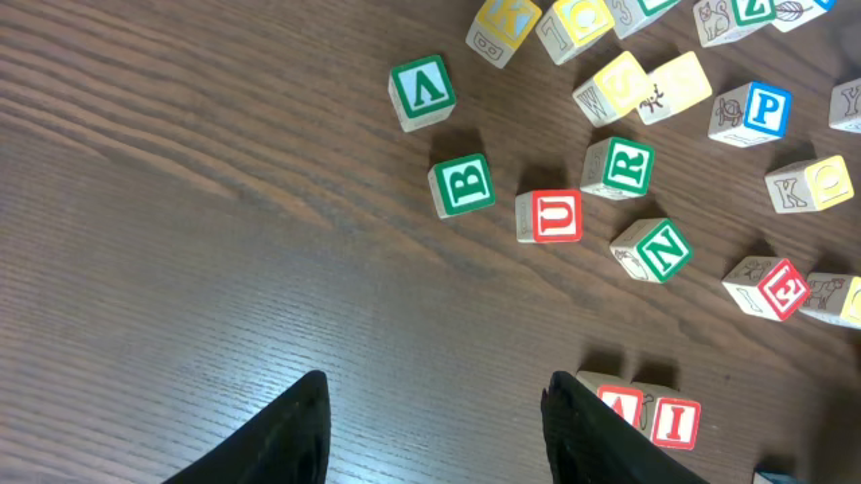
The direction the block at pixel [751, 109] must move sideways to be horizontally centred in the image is left.
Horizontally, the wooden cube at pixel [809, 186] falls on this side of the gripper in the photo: right
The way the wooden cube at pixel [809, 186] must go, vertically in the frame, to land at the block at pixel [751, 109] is up.
